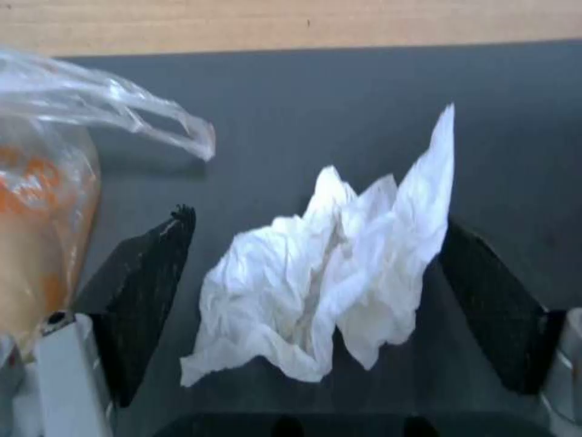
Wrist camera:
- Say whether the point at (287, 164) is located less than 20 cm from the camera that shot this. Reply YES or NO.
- YES
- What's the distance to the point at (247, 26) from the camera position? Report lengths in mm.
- 197 mm
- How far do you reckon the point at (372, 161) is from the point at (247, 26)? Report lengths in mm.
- 113 mm
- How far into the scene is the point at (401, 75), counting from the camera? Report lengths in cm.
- 18.1 cm
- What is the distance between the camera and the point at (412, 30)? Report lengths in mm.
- 206 mm
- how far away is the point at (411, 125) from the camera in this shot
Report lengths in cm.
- 16.3 cm
